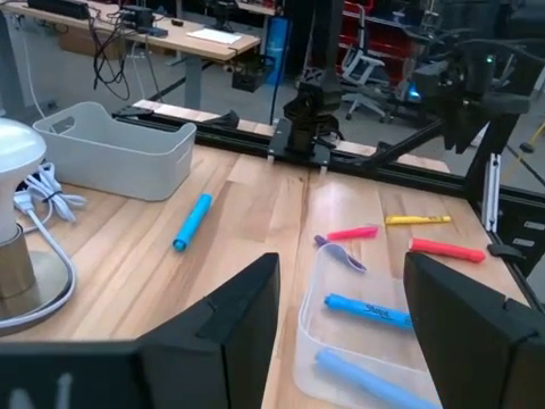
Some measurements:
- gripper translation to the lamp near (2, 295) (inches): left by 11.8 / down by 5.4 / forward by 7.6
